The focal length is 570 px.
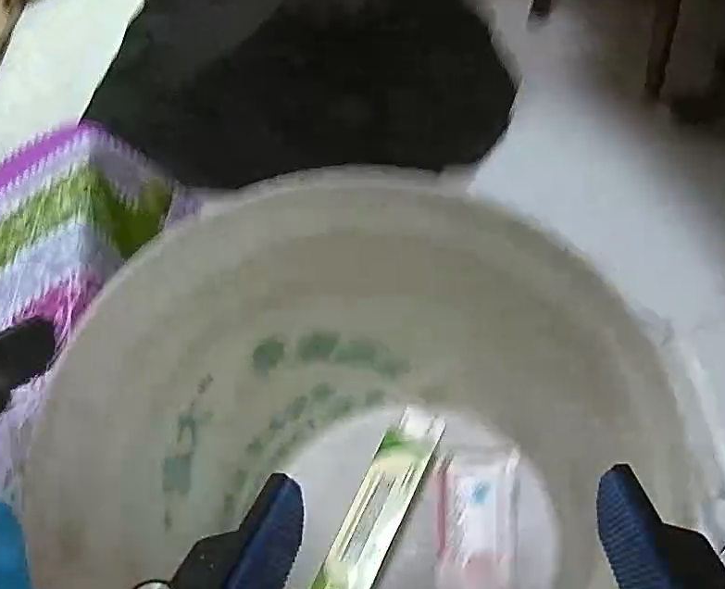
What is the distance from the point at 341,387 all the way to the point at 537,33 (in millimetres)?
1180

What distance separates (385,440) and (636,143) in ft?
2.874

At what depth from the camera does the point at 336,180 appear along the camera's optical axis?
8.86 inches

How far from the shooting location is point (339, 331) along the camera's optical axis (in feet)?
0.993

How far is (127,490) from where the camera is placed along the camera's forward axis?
9.38 inches

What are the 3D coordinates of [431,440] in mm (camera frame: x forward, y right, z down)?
(335, 41, 88)

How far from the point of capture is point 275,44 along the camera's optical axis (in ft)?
2.933

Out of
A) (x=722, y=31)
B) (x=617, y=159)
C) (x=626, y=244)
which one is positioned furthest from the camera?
(x=722, y=31)

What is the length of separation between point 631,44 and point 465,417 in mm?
1183

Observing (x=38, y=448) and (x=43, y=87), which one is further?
(x=43, y=87)

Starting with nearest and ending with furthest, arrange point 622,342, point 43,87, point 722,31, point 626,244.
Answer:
point 622,342, point 626,244, point 722,31, point 43,87

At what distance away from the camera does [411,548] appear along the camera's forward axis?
30.6cm

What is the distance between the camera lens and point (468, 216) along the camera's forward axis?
0.680 feet

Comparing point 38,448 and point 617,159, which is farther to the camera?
point 617,159

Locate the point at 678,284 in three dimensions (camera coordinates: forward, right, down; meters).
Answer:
(0.777, 0.482, -0.022)

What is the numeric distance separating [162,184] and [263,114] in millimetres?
512

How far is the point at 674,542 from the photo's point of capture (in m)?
0.081

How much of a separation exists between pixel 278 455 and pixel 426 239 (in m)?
0.194

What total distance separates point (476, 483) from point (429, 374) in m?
0.069

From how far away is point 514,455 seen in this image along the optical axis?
0.303 meters

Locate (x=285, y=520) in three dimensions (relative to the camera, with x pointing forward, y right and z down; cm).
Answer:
(10.8, -1.7, 4.5)

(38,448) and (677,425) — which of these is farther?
(38,448)

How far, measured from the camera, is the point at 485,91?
1018 mm
